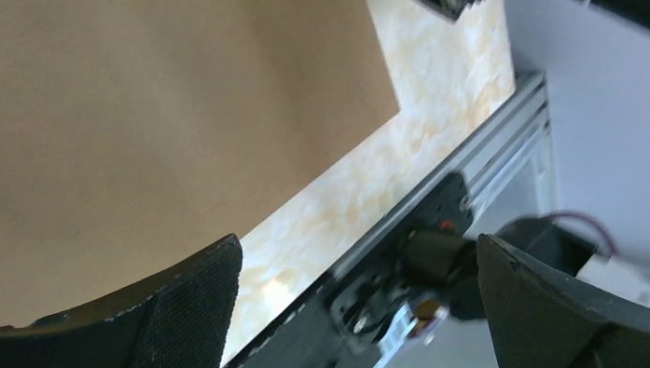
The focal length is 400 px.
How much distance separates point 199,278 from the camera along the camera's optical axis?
112 mm

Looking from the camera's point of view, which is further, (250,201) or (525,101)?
(525,101)

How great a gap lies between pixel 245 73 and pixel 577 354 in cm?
23.0

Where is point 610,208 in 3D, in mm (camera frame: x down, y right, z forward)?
(34, 408, 539)

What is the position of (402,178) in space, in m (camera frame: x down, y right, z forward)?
(-0.005, 0.071, 0.364)

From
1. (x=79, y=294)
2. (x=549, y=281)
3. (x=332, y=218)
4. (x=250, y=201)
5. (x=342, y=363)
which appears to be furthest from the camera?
(x=342, y=363)

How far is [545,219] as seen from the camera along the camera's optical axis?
29.2cm

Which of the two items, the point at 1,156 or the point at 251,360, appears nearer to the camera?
the point at 1,156

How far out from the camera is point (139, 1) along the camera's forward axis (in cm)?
21.3

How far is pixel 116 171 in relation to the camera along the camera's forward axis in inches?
8.61

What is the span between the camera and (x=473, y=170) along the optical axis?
1.420ft

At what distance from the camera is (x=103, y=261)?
0.222m

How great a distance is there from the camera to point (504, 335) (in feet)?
0.369

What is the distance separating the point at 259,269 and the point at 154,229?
7.8cm

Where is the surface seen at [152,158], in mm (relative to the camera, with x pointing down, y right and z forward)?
(-14, -94, 229)

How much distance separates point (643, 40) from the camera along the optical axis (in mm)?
411

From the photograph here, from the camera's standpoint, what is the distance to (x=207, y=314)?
117 millimetres

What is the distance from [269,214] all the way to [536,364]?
0.692ft

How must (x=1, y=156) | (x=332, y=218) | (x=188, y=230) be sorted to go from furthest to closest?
(x=332, y=218) → (x=188, y=230) → (x=1, y=156)

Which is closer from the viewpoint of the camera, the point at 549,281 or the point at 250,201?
the point at 549,281

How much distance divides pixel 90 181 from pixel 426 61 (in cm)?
27.9

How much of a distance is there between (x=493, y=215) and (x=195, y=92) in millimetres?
375

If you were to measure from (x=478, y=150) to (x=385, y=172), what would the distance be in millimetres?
149
